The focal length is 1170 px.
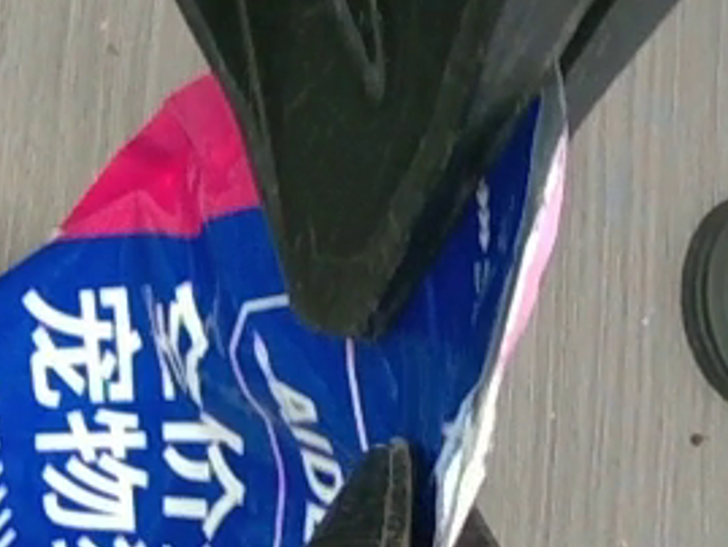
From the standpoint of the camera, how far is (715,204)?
0.570 metres

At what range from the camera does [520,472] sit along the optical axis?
19.39 inches

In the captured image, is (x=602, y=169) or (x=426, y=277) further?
(x=602, y=169)

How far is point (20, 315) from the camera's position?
0.195m

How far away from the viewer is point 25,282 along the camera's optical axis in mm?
194

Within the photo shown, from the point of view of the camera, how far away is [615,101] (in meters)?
0.546

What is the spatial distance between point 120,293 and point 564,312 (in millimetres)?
354

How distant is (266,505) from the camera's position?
0.571 ft

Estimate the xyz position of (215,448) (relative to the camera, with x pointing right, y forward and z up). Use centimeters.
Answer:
(-2.3, 18.0, -2.7)

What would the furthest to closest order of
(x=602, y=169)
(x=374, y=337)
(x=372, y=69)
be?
(x=602, y=169) → (x=374, y=337) → (x=372, y=69)

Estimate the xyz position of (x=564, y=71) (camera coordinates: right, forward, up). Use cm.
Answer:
(2.1, 12.2, 2.1)

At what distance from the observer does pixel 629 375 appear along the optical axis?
529 millimetres

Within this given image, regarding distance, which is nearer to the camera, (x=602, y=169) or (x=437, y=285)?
(x=437, y=285)

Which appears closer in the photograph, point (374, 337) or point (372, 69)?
point (372, 69)

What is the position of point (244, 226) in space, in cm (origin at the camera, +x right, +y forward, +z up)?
(-1.6, 16.6, 0.6)

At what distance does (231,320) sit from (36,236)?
25.7cm

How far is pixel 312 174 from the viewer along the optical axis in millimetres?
130

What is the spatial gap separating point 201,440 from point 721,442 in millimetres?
423

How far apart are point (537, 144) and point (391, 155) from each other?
1.5 cm

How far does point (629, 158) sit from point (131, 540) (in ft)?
1.322

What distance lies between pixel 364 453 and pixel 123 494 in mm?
55

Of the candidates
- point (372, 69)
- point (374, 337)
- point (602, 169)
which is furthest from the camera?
point (602, 169)

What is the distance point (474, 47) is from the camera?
0.345 ft
